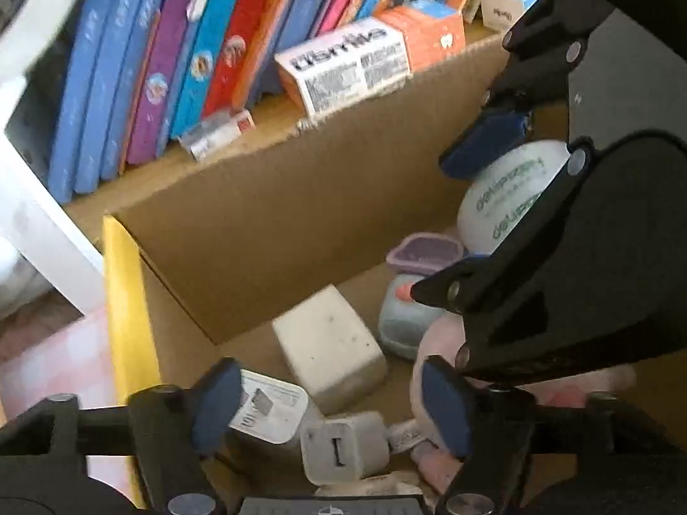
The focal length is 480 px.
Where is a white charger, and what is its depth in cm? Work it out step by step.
Pixel: (330, 348)
Edge pixels: (300, 303), (359, 397)
Size in pixels = sqrt((359 - 300)^2 + (397 - 303)^2) = 111 px
True size ≈ 5.7 cm
Distance from the camera = focal length * true size / size in pixels = 480 * 5.7 / 111 = 24.6 cm
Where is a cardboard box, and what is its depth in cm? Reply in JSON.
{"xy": [231, 239], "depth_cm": 23.2}
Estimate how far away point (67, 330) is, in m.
0.326
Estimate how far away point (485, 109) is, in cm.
17.1
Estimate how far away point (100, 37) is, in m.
0.295
